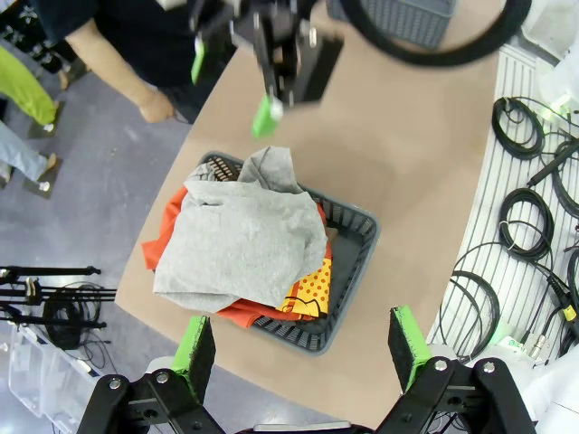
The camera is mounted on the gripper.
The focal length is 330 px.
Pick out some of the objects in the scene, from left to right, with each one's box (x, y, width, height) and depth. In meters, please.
1. gray cloth: [0, 121, 48, 61], 1.362 m
2. clear plastic container: [41, 349, 59, 85], 1.441 m
3. coiled black cable: [43, 288, 57, 62], 1.494 m
4. orange cloth: [141, 186, 190, 142], 0.439 m
5. gray cloth: [154, 147, 173, 166], 0.379 m
6. dark gray plastic basket: [201, 152, 179, 203], 0.573 m
7. yellow polka dot cloth: [278, 255, 54, 64], 0.459 m
8. gray plastic bin: [327, 0, 131, 50], 0.565 m
9. coiled black cable: [439, 270, 61, 93], 0.607 m
10. coiled black cable: [491, 98, 54, 62], 0.718 m
11. coiled black cable: [498, 188, 57, 74], 0.634 m
12. coiled black cable: [552, 141, 27, 77], 0.655 m

